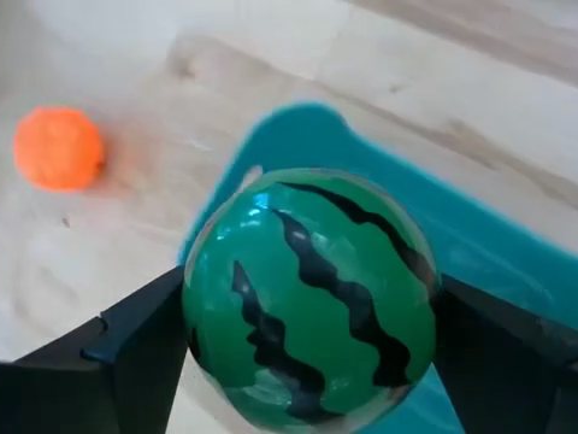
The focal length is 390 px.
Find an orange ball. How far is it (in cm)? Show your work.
Position in the image: (59, 144)
Edges: (59, 107), (59, 189)
Size in pixels = 189 - 107 = 82 px
Physical size ≈ 4.8 cm
Depth = focal length × physical size / size in pixels = 390 × 4.8 / 82 = 22.8 cm
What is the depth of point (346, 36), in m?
0.204
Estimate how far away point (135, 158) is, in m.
0.245
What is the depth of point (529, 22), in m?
0.175
